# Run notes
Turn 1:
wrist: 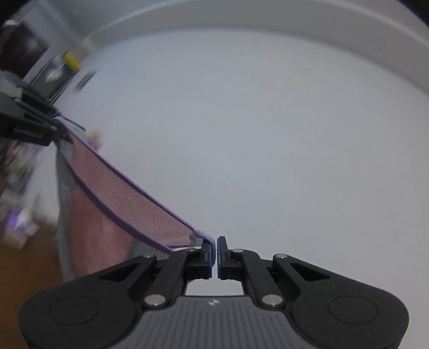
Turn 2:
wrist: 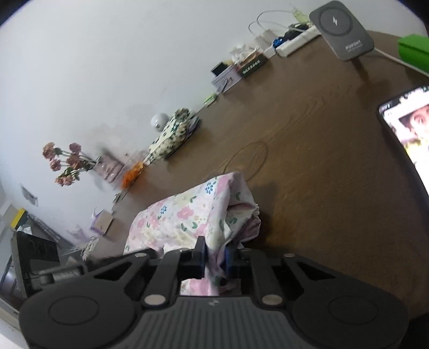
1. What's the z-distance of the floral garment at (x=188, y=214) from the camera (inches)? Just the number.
6.3
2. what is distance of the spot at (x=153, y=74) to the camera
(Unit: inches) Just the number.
28.2
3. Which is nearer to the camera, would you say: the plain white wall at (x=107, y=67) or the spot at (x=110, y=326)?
spot at (x=110, y=326)
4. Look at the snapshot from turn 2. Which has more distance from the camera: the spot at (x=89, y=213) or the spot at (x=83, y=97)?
spot at (x=89, y=213)
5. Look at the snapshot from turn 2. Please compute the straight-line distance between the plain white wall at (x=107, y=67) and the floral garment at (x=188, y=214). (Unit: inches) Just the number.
36.7
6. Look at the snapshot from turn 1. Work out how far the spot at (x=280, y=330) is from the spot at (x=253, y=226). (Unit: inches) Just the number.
24.8
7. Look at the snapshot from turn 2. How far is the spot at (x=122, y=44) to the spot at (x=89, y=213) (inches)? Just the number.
64.2
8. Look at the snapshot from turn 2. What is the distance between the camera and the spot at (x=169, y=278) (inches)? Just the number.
2.7
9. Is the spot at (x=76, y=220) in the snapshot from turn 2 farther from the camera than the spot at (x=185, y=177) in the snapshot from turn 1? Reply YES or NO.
YES
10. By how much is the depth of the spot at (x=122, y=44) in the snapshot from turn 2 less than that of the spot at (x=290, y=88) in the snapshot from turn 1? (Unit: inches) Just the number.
8.6
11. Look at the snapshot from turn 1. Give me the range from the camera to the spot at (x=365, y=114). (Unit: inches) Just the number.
26.1
